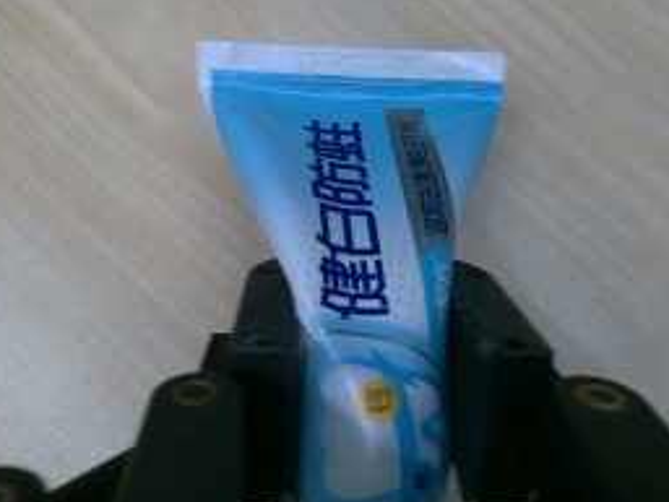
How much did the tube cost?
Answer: The photo doesn't show what it cost, so I can't tell.
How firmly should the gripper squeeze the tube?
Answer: Gently, so the contents aren't forced out.
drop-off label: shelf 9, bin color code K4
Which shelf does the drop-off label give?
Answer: Shelf 9.
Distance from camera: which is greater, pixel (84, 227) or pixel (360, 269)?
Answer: Pixel (84, 227)
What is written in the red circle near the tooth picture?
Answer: The circle is yellow, with a Chinese character in it.
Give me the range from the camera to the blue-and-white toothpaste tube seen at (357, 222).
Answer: About 84 mm
